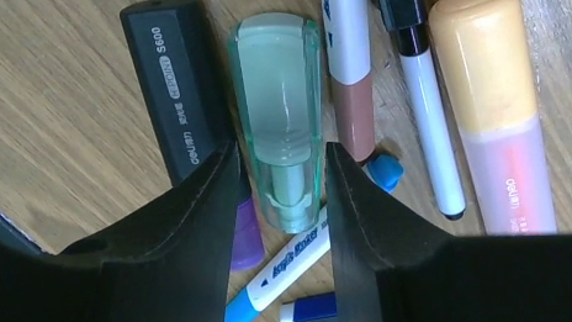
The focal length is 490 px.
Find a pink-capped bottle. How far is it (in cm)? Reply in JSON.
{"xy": [478, 32], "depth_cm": 12.6}
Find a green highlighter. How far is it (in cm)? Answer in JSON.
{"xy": [274, 47], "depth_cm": 13.8}
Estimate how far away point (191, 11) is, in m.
0.14
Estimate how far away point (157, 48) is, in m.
0.14
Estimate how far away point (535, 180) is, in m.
0.15
